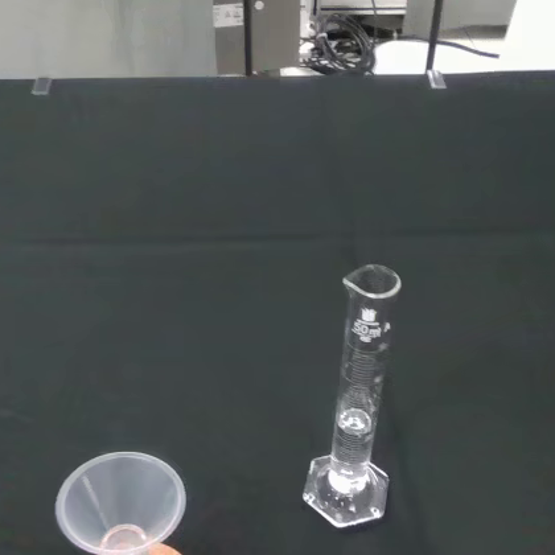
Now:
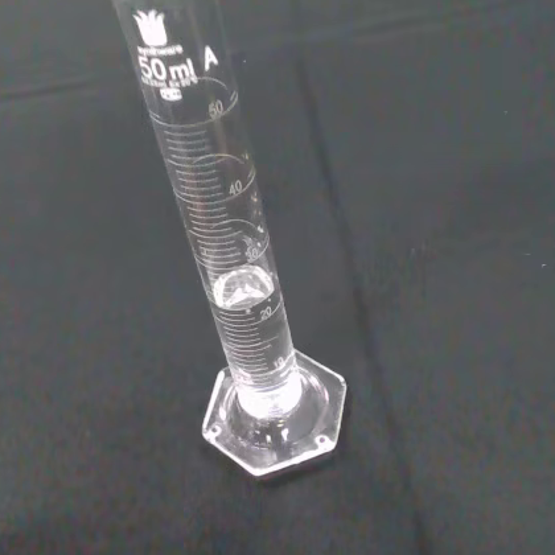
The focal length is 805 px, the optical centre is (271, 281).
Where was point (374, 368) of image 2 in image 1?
[403, 470]
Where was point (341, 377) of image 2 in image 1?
[386, 474]
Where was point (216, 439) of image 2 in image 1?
[312, 502]
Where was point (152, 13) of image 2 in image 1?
[371, 310]
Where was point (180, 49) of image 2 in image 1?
[377, 324]
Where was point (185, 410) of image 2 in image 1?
[289, 480]
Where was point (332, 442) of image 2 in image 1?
[381, 512]
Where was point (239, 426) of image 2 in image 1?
[326, 495]
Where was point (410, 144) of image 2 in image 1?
[423, 321]
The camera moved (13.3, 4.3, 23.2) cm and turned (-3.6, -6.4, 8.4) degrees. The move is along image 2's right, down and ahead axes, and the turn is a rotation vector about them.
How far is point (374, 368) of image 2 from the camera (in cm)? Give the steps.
Same point in image 1: (403, 470)
Lens distortion: small
Corrected for the turn = (403, 470) rotated by (3.6, 6.4, -8.4) degrees = (518, 394)
Disparity in x = 518 − 374 = 144 px
Pixels from centre = 518 − 271 = 247 px
Depth = (focal length × move right − pixels from centre × move ahead) ÷ disparity = (805 × 13.3 − 247 × 23.2) ÷ 144 = (10706.5 − 5730.4) ÷ 144 = 4976.1 ÷ 144 = 34.6 cm
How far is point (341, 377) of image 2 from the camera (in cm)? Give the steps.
Same point in image 1: (386, 474)
Lens distortion: small
Corrected for the turn = (386, 474) rotated by (3.6, 6.4, -8.4) degrees = (501, 400)
Disparity in x = 501 − 341 = 160 px
Pixels from centre = 501 − 271 = 230 px
Depth = (focal length × move right − pixels from centre × move ahead) ÷ disparity = (805 × 13.3 − 230 × 23.2) ÷ 160 = (10706.5 − 5336) ÷ 160 = 5370.5 ÷ 160 = 33.6 cm
